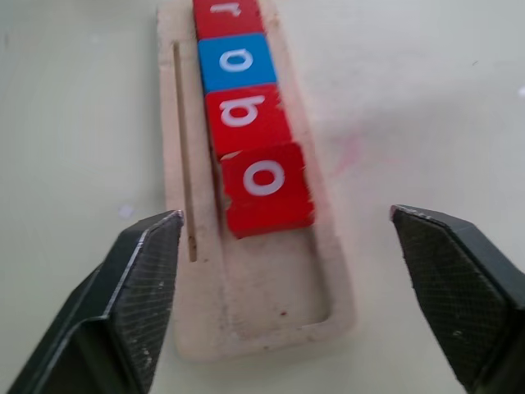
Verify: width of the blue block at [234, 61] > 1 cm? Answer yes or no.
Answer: yes
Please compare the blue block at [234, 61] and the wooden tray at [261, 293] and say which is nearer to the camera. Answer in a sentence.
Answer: For the blue block at [234, 61] versus the wooden tray at [261, 293], closer to the camera is the wooden tray.
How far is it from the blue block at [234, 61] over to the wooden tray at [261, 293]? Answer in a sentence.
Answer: The segment joining the blue block at [234, 61] and the wooden tray at [261, 293] has a length of 10 cm.
